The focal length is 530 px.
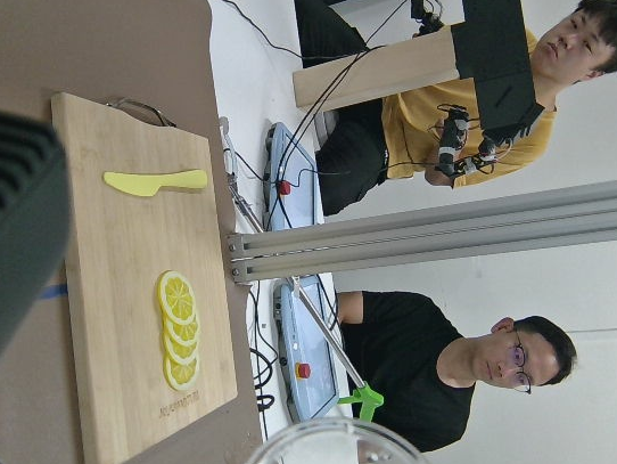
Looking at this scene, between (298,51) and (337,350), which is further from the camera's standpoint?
(298,51)

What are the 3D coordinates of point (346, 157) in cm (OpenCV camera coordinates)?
(11.1, -21.6, 154.3)

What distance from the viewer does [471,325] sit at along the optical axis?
247.9cm

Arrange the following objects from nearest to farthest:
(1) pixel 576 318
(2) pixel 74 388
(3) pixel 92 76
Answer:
(2) pixel 74 388, (3) pixel 92 76, (1) pixel 576 318

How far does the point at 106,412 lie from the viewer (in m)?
0.449

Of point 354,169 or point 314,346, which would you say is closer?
point 314,346

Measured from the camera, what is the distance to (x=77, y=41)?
0.503 metres

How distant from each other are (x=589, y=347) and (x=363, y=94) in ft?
5.540

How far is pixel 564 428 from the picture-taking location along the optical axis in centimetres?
236.0

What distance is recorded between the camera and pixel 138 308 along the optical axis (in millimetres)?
504

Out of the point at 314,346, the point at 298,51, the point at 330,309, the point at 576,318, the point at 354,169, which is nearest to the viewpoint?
the point at 314,346

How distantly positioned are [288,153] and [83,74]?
0.670m

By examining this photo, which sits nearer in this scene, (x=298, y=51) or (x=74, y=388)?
(x=74, y=388)

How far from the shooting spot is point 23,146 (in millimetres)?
83

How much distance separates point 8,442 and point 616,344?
2.455 metres

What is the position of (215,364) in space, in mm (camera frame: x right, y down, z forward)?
(-109, 155, 615)

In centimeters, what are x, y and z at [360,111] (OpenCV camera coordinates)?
(16.6, -38.8, 169.9)

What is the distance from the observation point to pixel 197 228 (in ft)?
2.033

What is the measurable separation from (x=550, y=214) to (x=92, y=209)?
0.457m

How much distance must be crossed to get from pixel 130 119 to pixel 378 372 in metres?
1.206

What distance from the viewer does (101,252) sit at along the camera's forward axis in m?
0.470

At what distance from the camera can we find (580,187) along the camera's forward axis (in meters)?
0.553

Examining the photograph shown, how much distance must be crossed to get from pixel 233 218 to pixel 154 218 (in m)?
0.193
